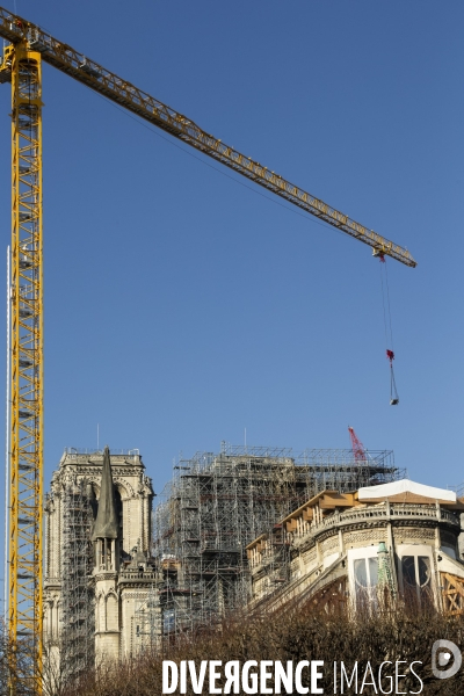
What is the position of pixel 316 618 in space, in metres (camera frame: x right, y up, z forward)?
(3.88, -12.50, 62.62)

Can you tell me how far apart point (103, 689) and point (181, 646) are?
15.4ft

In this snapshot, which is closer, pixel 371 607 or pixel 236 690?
pixel 236 690

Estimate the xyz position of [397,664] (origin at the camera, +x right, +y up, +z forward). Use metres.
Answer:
(7.06, -13.51, 57.97)

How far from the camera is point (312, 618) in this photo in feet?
205

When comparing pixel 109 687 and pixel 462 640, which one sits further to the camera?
pixel 109 687

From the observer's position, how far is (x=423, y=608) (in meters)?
72.0

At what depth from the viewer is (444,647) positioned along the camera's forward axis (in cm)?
5972

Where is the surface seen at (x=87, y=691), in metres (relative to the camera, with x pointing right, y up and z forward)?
(-8.14, -19.38, 76.44)

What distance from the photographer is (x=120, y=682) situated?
2840 inches

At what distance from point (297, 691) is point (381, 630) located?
5.39m

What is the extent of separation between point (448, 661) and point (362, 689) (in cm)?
479

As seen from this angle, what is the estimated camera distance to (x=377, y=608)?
238ft

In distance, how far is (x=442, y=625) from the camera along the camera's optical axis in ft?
201

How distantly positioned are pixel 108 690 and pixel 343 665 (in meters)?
17.7

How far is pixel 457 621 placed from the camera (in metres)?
63.4

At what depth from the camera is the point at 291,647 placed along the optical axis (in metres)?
59.4

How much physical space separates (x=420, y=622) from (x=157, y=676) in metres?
13.6

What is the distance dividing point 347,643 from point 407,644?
9.08 feet

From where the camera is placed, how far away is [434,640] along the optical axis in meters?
60.0

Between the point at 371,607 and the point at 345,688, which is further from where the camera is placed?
the point at 371,607
